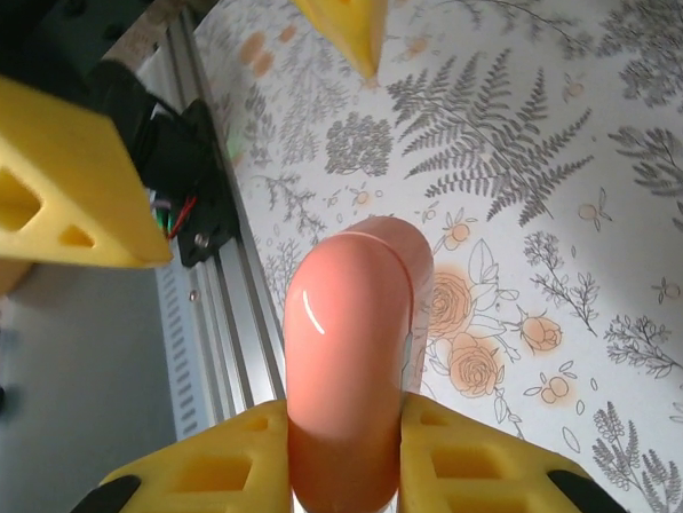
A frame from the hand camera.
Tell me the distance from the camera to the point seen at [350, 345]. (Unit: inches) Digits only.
2.8
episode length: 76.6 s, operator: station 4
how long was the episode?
the episode was 76.6 s long.
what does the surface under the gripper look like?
it's a white surface printed with grey ferns and leaves and peach-coloured flowers.
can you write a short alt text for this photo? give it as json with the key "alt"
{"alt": "a glossy pink rounded object between yellow gripper fingers above a floral-patterned surface"}
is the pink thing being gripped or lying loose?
gripped between yellow fingers
